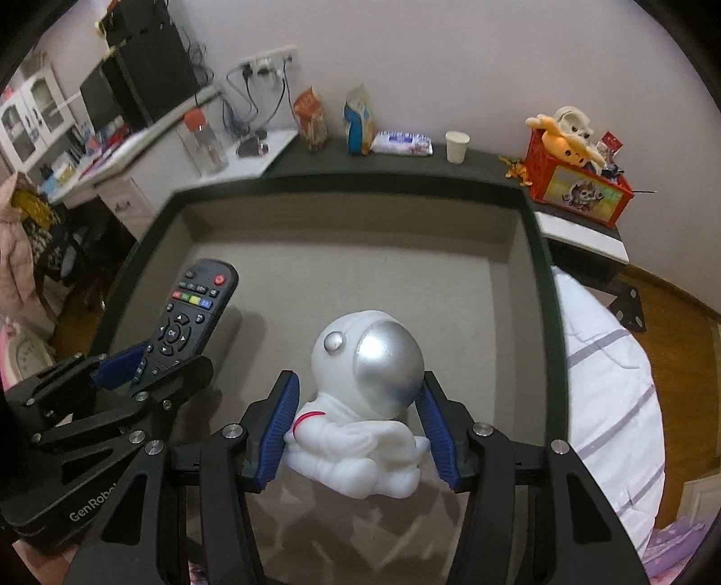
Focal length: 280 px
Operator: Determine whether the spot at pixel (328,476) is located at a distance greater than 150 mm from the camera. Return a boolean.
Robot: False
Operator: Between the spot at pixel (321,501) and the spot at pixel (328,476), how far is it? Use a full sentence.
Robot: Going straight from the spot at pixel (328,476) to the spot at pixel (321,501) covers 76 mm.
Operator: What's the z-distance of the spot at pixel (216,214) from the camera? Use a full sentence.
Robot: From the viewpoint of this photo, the spot at pixel (216,214) is 209 mm away.
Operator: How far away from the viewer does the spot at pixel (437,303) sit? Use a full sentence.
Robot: Measured from the camera, the spot at pixel (437,303) is 173 mm away.
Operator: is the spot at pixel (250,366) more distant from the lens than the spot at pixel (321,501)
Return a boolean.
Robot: True
